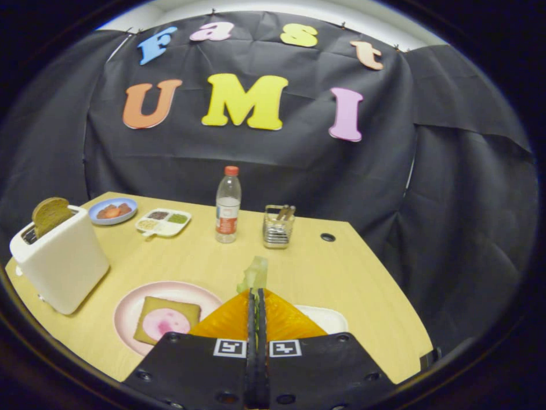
white divided dish in frame ... Y.
the spot at (235,165) vs the pink plate nearer ... The pink plate.
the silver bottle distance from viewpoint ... Can't see any silver bottle.
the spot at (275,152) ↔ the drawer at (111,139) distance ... Not visible.
the spot at (336,100) to the spot at (355,107) straight line ... 4.2 inches.
the spot at (237,232) distance to camera ... 22.5 inches.
white tray position in the image ... (326,317)
pixel of the wooden table ... (352,273)
